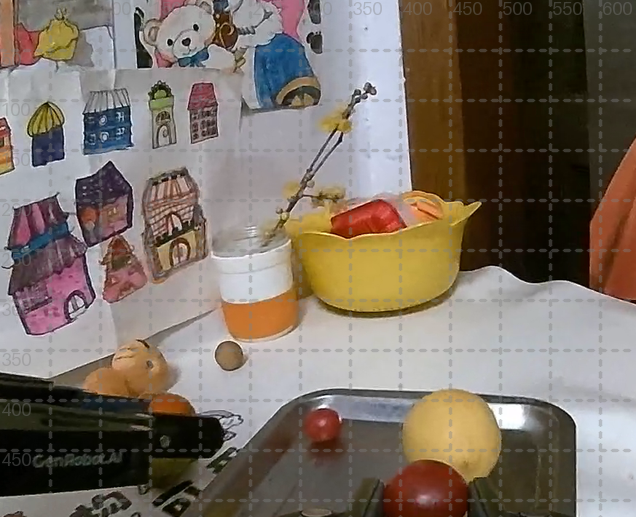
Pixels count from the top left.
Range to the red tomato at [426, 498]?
11 cm
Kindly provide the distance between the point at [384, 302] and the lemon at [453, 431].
30 cm
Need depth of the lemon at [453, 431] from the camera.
27 cm
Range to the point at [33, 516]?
31 cm
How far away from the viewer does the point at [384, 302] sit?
56 cm
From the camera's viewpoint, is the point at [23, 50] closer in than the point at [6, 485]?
no
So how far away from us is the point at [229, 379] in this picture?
48 cm
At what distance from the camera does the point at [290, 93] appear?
64 cm
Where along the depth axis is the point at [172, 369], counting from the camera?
52 cm
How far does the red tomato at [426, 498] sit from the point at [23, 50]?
48 cm
